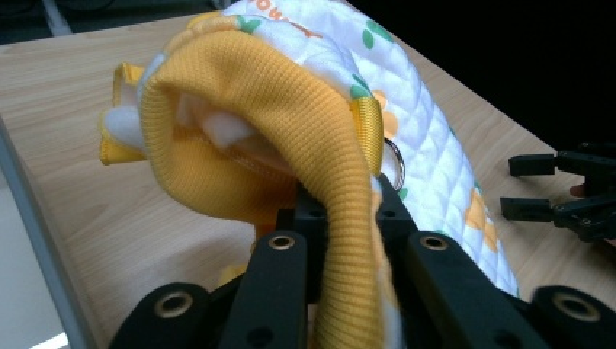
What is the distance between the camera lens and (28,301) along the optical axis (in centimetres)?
18.3

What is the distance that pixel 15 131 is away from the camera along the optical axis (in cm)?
26.2

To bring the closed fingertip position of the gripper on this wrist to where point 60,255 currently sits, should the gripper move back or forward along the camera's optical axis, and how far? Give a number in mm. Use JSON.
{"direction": "forward", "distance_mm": 33}

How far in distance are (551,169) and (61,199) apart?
450 millimetres

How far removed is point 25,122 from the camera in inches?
10.62

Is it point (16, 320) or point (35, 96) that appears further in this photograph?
point (35, 96)

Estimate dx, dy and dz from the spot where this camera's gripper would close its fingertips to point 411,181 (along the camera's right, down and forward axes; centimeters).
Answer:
(3.1, -0.5, 1.1)

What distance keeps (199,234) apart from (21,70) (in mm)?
252

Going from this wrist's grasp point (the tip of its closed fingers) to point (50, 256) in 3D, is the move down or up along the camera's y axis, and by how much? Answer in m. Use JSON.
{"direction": "down", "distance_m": 0.026}

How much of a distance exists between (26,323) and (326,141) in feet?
0.682

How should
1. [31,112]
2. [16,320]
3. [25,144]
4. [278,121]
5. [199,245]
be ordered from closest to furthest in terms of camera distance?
[278,121] → [16,320] → [199,245] → [25,144] → [31,112]

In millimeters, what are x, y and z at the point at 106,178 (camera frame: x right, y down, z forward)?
(-163, 3, 254)

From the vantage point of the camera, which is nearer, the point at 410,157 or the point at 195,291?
the point at 195,291

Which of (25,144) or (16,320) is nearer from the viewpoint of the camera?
(16,320)

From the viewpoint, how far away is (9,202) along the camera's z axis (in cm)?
19.9

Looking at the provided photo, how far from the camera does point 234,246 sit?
0.240 m

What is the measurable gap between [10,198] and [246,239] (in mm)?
152

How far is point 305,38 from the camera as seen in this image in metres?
0.097

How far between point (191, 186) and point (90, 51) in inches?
13.39

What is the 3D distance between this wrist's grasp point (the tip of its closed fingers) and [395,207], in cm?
3.2

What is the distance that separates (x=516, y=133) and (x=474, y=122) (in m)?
0.060

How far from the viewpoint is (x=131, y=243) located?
0.226 meters

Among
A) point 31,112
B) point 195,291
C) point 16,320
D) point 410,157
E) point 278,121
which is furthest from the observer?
point 31,112

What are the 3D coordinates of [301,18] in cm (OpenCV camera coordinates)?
(-0.3, -6.5, 13.0)

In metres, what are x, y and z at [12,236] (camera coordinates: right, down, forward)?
(-0.188, 0.039, 0.200)

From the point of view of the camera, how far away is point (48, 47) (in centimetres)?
33.1

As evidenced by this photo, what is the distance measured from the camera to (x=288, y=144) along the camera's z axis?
85 mm
